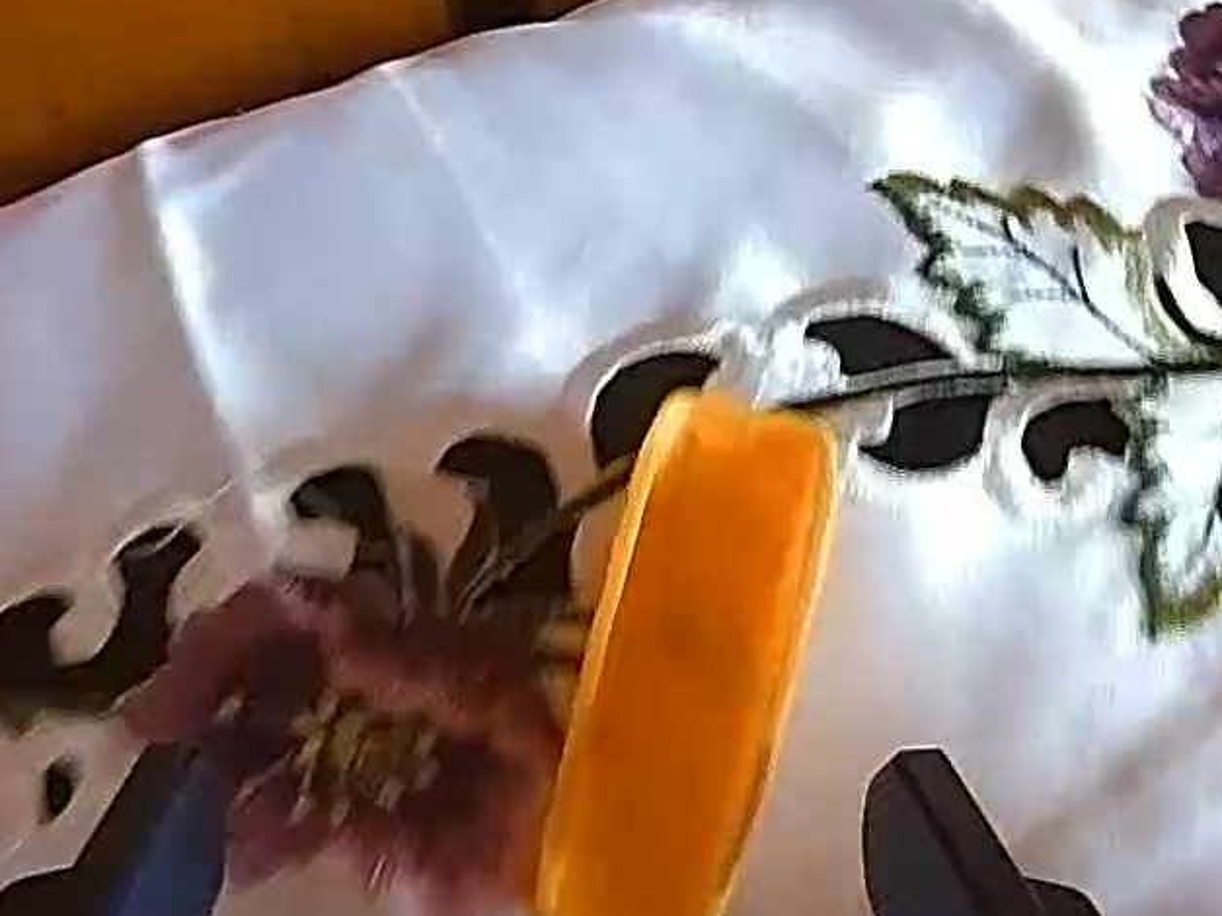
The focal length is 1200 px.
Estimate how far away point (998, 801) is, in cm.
14.4
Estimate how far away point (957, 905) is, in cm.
9.0
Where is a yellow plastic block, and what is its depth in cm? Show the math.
Location: (735, 497)
Opposite edges: (588, 657), (788, 707)
Size in the image = √((788 − 588)² + (707 − 657)²) = 206 px
True size ≈ 2.4 cm
Depth = focal length × true size / size in the image = 1200 × 2.4 / 206 = 14.0 cm
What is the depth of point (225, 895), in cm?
14.4
